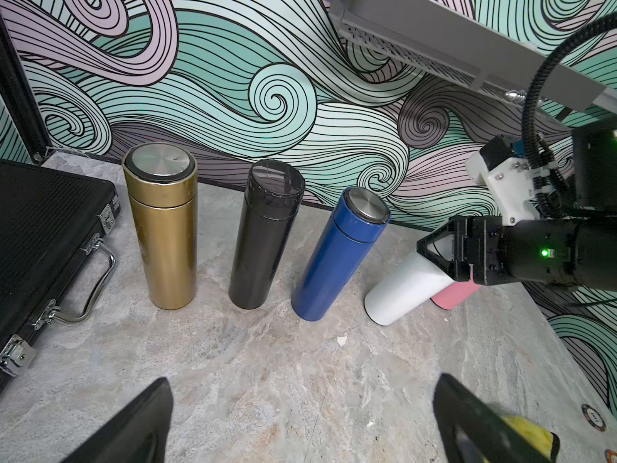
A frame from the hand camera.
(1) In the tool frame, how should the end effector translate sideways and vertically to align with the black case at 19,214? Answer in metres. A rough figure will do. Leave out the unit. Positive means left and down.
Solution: [0.37, 0.04]
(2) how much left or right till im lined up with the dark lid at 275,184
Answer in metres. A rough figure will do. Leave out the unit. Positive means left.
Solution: 0.03
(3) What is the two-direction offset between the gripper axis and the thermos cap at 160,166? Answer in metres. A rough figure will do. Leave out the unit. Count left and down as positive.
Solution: [0.13, -0.03]
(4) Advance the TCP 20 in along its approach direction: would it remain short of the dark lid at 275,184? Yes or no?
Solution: no
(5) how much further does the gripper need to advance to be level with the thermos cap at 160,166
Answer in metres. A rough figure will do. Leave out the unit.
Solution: 0.18
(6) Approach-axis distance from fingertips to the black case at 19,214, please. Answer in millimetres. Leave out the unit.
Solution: 251
